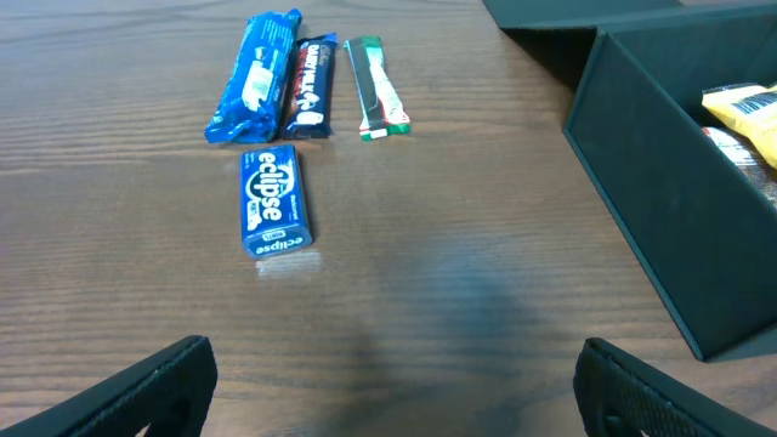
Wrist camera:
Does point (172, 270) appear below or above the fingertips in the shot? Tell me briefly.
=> Point (172, 270) appears above the fingertips in the shot.
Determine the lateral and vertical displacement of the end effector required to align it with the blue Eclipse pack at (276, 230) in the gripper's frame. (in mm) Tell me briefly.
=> Shift 68 millimeters to the left and 36 millimeters down.
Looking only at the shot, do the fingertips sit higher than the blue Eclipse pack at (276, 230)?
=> No.
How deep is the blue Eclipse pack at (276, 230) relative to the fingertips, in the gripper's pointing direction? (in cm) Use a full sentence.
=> The approach-axis offset between the TCP and the blue Eclipse pack at (276, 230) is 13.6 centimeters.
